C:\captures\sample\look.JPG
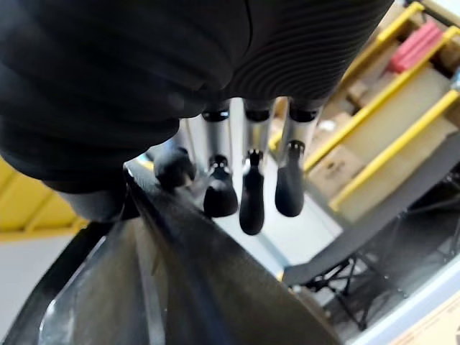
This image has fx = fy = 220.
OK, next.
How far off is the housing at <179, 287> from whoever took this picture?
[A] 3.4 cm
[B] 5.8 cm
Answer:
B
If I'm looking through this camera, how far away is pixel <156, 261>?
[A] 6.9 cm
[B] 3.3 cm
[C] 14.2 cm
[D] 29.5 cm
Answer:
A
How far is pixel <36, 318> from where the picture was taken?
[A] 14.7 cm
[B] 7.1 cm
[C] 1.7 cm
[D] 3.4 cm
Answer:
B
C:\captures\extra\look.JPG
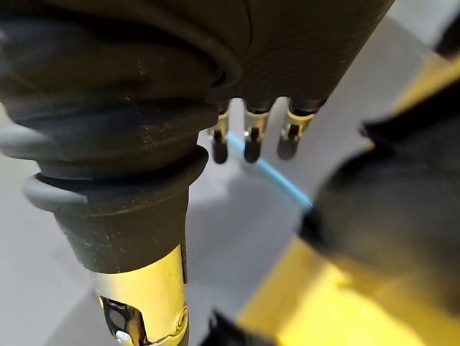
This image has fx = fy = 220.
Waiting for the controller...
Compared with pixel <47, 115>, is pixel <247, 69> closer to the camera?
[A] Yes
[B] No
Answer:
B
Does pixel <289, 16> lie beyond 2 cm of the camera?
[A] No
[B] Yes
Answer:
B
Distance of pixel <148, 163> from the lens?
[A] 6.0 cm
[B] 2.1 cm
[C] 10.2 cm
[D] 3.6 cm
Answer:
A
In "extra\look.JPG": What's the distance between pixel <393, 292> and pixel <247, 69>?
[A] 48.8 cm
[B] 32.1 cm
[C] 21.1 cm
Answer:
C
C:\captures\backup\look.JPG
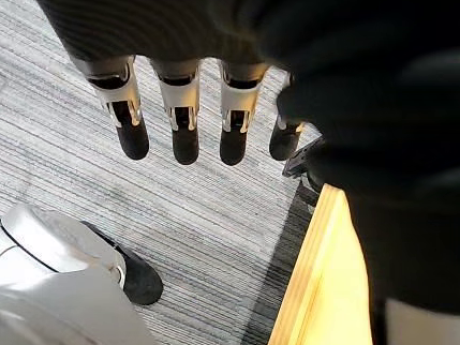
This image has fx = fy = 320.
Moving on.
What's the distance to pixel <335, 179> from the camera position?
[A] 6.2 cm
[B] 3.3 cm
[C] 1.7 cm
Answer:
A
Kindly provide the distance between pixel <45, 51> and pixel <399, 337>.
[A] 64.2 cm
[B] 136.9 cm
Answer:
A
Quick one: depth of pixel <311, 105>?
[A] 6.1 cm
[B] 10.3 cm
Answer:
A
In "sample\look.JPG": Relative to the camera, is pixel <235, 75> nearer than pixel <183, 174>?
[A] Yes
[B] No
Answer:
A
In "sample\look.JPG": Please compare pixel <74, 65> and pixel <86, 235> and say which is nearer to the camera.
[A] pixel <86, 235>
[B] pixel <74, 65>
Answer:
B
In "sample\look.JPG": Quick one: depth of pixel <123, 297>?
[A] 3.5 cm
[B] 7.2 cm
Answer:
B
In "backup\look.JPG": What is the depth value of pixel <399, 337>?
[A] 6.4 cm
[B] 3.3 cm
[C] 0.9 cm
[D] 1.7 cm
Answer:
A
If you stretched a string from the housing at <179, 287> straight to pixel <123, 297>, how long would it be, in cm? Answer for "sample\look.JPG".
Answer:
2.8 cm
